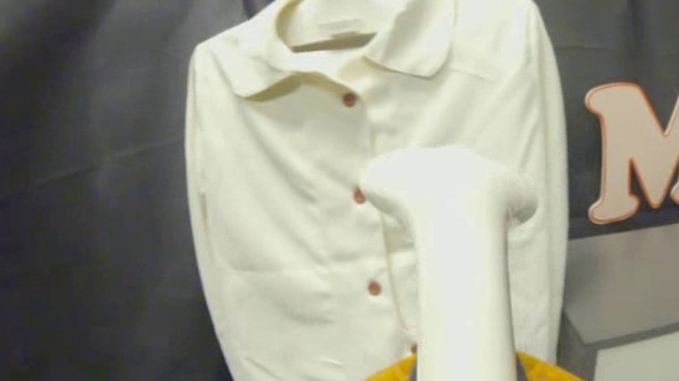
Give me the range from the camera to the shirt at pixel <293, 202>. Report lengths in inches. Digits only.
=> 16.0
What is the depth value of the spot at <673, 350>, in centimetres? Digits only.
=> 28.1
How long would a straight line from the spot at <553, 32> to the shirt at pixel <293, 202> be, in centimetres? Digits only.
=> 56.7
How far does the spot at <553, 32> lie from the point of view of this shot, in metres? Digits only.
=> 0.600
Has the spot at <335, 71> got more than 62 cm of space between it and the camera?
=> no
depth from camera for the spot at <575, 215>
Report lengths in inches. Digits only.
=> 25.7
